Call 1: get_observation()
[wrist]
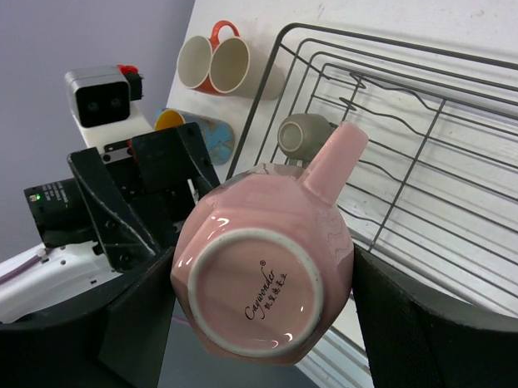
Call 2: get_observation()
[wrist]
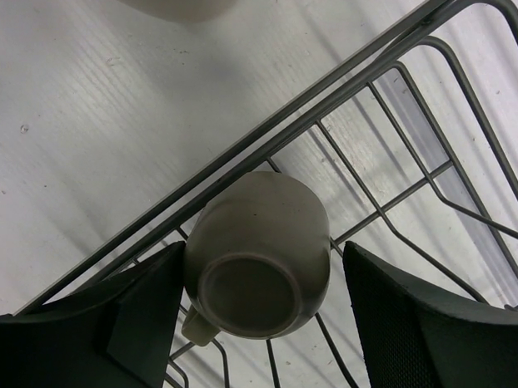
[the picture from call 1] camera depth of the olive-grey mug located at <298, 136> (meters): 0.426
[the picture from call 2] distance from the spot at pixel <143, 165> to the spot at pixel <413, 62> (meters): 0.155
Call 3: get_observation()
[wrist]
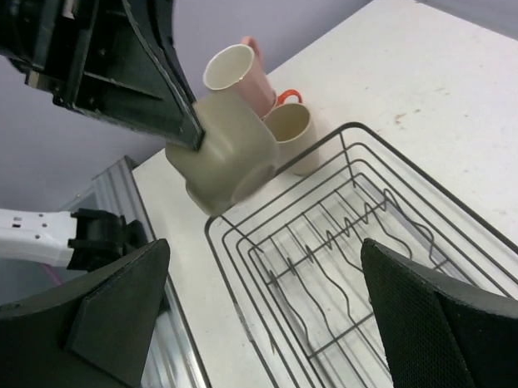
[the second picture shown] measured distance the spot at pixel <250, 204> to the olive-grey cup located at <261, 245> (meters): 0.017
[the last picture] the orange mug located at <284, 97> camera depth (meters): 0.535
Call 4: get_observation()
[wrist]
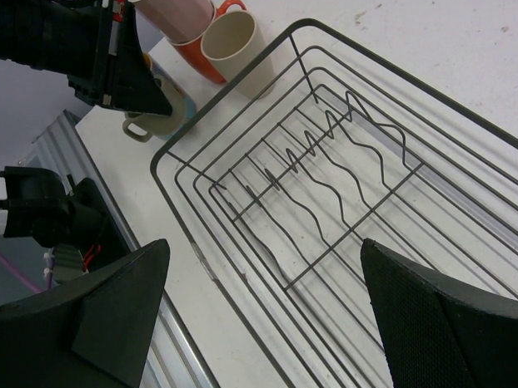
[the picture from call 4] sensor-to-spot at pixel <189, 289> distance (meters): 0.431
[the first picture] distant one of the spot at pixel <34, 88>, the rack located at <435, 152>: spot at pixel <34, 88>
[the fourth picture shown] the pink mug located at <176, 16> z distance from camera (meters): 0.400
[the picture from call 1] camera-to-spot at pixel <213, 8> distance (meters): 0.626
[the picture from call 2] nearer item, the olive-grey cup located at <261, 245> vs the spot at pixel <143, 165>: olive-grey cup located at <261, 245>
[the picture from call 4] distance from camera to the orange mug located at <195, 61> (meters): 0.474
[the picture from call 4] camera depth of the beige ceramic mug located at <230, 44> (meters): 0.458
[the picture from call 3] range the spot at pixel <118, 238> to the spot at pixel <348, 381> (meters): 0.363
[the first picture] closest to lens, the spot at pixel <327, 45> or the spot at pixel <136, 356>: spot at pixel <136, 356>
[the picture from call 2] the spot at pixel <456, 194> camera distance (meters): 0.191
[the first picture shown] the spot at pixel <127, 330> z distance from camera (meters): 0.090
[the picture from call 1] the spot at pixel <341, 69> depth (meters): 0.467
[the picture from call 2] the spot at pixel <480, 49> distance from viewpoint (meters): 0.168
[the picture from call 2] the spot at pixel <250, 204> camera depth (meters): 0.118
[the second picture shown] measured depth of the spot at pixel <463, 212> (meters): 0.194
